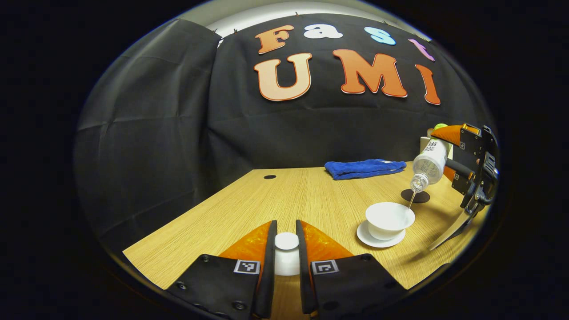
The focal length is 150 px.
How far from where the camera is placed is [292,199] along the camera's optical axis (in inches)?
16.05

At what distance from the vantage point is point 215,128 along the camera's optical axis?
2.441 feet

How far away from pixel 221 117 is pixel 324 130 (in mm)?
580

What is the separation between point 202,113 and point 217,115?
11.6 cm

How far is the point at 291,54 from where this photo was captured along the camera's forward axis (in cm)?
57.0

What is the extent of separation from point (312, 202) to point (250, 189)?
247 mm

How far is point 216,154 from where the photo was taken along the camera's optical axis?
76.7 centimetres

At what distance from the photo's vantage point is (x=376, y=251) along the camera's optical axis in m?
0.149

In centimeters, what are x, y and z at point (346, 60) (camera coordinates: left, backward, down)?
(-31.5, -50.1, -59.2)

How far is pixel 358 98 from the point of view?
559 mm

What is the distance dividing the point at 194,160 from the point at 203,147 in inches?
5.07

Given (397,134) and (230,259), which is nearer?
(230,259)

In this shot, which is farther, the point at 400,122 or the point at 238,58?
the point at 238,58

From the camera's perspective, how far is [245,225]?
0.883ft

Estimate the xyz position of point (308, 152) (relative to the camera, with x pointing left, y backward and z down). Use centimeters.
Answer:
(-11.8, -70.6, -5.5)

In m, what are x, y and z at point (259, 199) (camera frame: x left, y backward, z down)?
(0.076, -0.413, 0.131)

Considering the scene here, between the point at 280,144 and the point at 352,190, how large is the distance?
0.441 meters

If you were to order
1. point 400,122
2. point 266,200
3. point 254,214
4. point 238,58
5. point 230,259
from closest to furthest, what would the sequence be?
point 230,259, point 254,214, point 266,200, point 400,122, point 238,58

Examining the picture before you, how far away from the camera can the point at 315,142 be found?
68.4 cm

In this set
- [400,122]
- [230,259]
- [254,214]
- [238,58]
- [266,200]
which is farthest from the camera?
[238,58]

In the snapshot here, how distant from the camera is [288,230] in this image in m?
0.255

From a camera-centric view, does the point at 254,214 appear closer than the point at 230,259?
No

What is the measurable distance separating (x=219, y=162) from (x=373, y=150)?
858 mm
